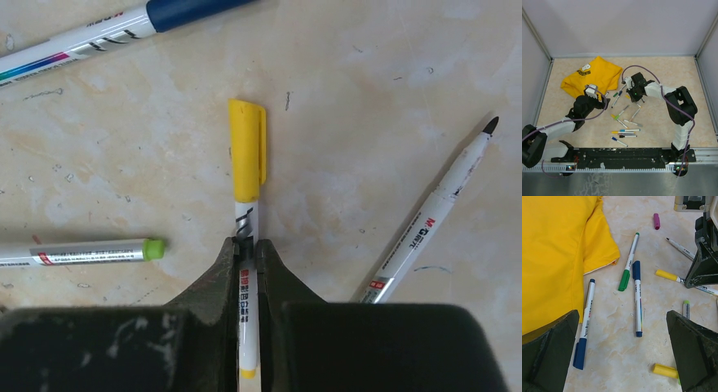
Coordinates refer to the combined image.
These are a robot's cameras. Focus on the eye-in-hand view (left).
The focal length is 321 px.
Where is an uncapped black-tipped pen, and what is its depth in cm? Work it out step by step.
Position in the image: (432, 212)
Opposite edges: (423, 204), (444, 219)
Size in the image = √((444 − 423)² + (219 − 204)²) = 26 px
True size ≈ 1.0 cm
Distance from the camera = focal length × true size / size in the image = 321 × 1.0 / 26 = 12.3 cm
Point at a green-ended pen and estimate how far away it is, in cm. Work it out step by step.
Position in the image: (81, 252)
Opposite edges: (82, 242), (83, 264)
Size in the image = √((83 − 82)² + (264 − 242)²) = 22 px
True size ≈ 1.0 cm
Distance from the camera = focal length × true size / size in the image = 321 × 1.0 / 22 = 14.6 cm
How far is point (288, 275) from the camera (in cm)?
9.6
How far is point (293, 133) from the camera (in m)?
0.13
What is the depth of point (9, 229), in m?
0.16
